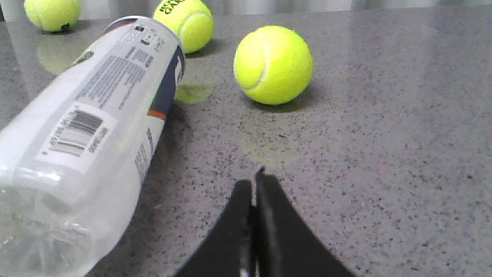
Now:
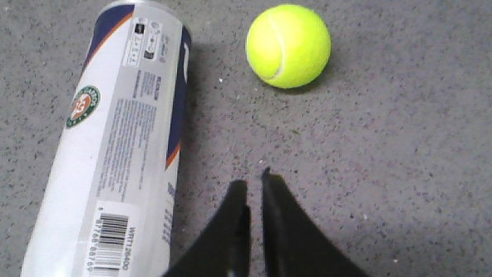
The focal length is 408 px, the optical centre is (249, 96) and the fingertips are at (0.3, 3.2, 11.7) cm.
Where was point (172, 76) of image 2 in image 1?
[164, 63]
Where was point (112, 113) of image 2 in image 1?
[103, 61]
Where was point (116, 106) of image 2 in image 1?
[108, 58]
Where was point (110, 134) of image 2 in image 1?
[99, 71]
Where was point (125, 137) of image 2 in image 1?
[113, 74]
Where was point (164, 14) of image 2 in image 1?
[162, 29]
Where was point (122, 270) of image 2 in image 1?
[87, 151]
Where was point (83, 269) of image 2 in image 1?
[45, 141]
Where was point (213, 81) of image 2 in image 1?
[201, 106]
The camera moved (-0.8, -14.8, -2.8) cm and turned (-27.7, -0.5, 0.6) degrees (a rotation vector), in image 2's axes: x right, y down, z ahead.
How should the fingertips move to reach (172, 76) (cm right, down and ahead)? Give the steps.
In image 1: (164, 63)
Lens distortion: small
Without the rotation = (164, 63) rotated by (27.7, 0.5, -0.6) degrees = (151, -161)
Disparity in y = -161 − 76 = -237 px
Pixels from centre = -161 − 96 = -257 px
Depth = (focal length × move down − pixels from centre × move ahead) ÷ disparity = (408 × (-14.8) − (-257) × (-2.8)) ÷ (-237) = (-6038.4 − 719.6) ÷ (-237) = -6758 ÷ (-237) = 28.5 cm
Right of the camera = (x − centre x) × depth ÷ focal length = (172 − 249) × 28.5 ÷ 408 = -5.4 cm
Down from the camera = (y − centre y) × depth ÷ focal length = (76 − 96) × 28.5 ÷ 408 = -1.4 cm
Offset = (right, down, depth) − fingertips = (-5.4, -1.4, 28.5) − (0.3, 3.2, 11.7) = (-5.7, -4.6, 16.8) cm
Would closing now pinch that exact spot? no
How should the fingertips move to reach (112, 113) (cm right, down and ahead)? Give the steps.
In image 1: (103, 61)
Lens distortion: small
Without the rotation = (103, 61) rotated by (27.7, 0.5, -0.6) degrees = (79, -162)
Disparity in y = -162 − 113 = -275 px
Pixels from centre = -162 − 96 = -258 px
Depth = (focal length × move down − pixels from centre × move ahead) ÷ disparity = (408 × (-14.8) − (-258) × (-2.8)) ÷ (-275) = (-6038.4 − 722.4) ÷ (-275) = -6760.8 ÷ (-275) = 24.6 cm
Right of the camera = (x − centre x) × depth ÷ focal length = (112 − 249) × 24.6 ÷ 408 = -8.3 cm
Down from the camera = (y − centre y) × depth ÷ focal length = (113 − 96) × 24.6 ÷ 408 = 1.0 cm
Offset = (right, down, depth) − fingertips = (-8.3, 1.0, 24.6) − (0.3, 3.2, 11.7) = (-8.6, -2.2, 12.9) cm
Would closing now pinch that exact spot? no
